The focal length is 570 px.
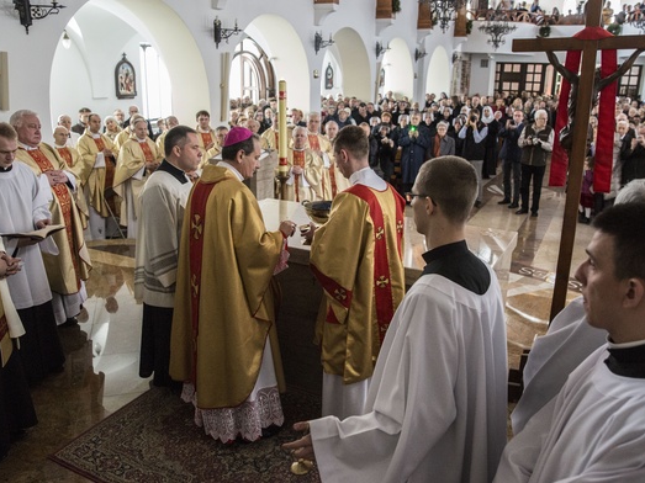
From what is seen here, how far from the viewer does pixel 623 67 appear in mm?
3054

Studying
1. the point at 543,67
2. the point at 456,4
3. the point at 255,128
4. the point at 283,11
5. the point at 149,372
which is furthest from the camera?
the point at 543,67

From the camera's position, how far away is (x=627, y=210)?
1.20m

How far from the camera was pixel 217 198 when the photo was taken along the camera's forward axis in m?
3.07

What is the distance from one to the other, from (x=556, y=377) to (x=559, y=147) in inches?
89.6

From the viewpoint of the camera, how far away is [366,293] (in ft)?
10.2

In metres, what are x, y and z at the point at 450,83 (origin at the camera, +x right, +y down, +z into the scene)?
(5.76, -7.11, 25.59)

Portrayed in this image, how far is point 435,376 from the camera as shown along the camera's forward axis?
64.8 inches

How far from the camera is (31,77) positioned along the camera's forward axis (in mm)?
6730

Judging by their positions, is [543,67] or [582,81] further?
[543,67]

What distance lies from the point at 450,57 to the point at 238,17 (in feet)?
57.5

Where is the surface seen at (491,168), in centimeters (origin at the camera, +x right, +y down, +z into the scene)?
(399, -173, 1347)

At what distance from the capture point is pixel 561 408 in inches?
54.9

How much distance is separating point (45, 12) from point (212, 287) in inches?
210

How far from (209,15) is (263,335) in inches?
309

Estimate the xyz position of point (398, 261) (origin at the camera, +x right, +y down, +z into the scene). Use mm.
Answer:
(434, 116, 3236)

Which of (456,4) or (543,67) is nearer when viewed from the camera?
(456,4)

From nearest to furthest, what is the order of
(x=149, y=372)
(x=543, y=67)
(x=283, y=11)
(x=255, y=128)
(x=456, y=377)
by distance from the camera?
(x=456, y=377), (x=149, y=372), (x=255, y=128), (x=283, y=11), (x=543, y=67)

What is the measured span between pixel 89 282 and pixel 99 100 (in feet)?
38.1

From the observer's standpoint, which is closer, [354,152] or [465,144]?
[354,152]

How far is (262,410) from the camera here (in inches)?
134

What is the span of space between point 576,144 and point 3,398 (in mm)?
3509

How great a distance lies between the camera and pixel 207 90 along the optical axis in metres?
9.82
